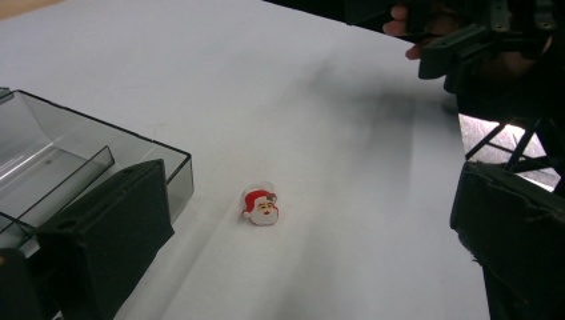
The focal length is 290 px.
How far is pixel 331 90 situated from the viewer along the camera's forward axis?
315mm

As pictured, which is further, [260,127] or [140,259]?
[260,127]

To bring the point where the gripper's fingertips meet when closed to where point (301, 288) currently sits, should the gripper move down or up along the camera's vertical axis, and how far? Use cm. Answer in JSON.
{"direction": "down", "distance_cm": 6.6}

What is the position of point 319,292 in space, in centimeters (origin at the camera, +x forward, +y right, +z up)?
(16.5, 2.1, -7.6)

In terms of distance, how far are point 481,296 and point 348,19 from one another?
234mm

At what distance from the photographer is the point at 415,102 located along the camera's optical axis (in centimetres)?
32.3

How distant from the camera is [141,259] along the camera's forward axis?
7.1 cm

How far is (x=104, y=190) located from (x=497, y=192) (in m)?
0.09

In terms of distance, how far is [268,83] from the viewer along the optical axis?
0.31 metres

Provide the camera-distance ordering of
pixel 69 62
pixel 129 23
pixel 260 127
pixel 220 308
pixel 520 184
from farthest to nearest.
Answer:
pixel 129 23 → pixel 69 62 → pixel 260 127 → pixel 220 308 → pixel 520 184

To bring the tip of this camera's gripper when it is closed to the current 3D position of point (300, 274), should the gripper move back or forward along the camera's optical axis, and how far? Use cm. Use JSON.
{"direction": "forward", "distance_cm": 5.7}

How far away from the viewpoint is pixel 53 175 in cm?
19.0

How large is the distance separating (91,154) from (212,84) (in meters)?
0.13

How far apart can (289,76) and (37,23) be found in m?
0.29

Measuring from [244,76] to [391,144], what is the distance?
165 mm

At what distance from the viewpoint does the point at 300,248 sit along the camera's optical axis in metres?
0.18

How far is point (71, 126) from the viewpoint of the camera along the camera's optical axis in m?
0.18

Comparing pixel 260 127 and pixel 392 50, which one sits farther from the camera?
pixel 392 50

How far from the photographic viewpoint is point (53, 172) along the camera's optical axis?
0.19 meters

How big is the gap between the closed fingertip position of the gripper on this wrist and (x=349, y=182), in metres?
0.12

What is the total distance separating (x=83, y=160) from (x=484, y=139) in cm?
131.1

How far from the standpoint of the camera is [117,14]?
36.7cm

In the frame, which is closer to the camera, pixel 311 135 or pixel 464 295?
pixel 464 295

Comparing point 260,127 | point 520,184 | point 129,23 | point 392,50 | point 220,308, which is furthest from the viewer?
point 392,50

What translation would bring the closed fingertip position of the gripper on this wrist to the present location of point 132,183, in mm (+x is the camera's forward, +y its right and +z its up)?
(-45, -45, 2)

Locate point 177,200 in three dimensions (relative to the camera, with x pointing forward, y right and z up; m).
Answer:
(0.168, -0.061, -0.023)

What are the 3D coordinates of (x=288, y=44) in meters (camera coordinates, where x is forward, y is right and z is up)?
(0.377, 0.008, 0.151)
